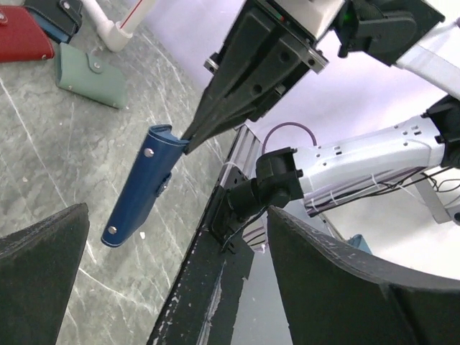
Which way, and how far, should the hand shift sideways to be centered on the green wallet at (91,78)? Use centimetres.

left: 14.1

Need to know: does aligning with the card holder at (161,151) require a leftward move of the jaws? Yes or no?

Yes

Robot, how far forward along the gripper's pointing direction is the card holder at (161,151) from your fingertips? Use centimetres.

8.4

